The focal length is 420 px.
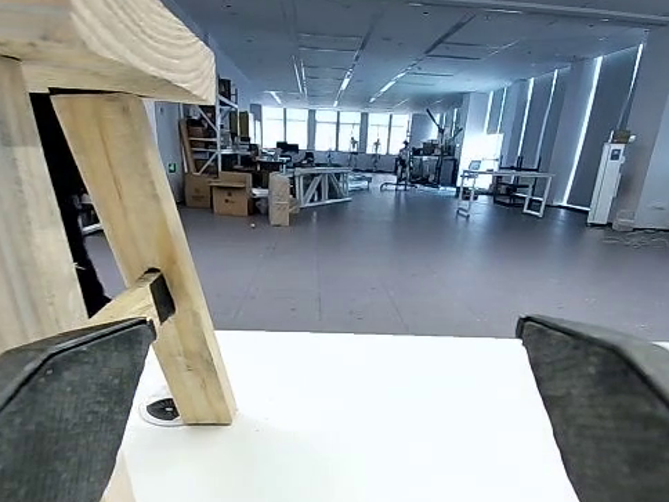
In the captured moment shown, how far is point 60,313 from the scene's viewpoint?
11.3 cm

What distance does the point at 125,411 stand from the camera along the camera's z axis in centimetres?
8.5

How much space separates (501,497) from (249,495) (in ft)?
0.50

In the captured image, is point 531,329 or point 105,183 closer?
point 531,329

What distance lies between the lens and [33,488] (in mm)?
59

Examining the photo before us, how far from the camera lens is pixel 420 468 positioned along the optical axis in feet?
0.86

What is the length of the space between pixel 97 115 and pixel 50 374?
0.17 m

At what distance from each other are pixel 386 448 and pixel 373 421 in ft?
0.11

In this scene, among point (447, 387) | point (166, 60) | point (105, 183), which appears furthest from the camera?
point (447, 387)

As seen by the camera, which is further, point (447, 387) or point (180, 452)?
point (447, 387)

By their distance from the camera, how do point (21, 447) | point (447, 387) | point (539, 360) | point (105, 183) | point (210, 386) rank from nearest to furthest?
point (21, 447) < point (539, 360) < point (105, 183) < point (210, 386) < point (447, 387)

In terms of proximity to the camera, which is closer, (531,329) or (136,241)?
(531,329)

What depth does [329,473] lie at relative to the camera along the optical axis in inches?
9.93

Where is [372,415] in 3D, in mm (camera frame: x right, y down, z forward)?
(30, 128, 314)

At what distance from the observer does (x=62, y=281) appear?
0.12m

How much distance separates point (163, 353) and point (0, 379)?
22.0cm

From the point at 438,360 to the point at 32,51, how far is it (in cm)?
38.1

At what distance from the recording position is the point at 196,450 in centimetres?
26.9

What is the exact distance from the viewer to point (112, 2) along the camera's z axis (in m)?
0.11

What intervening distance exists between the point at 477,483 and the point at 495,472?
0.02m

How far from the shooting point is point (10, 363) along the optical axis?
6.4 cm

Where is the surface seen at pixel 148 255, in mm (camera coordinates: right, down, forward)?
(-101, 3, 230)

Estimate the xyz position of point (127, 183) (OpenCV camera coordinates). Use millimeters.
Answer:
(-101, -32, 213)
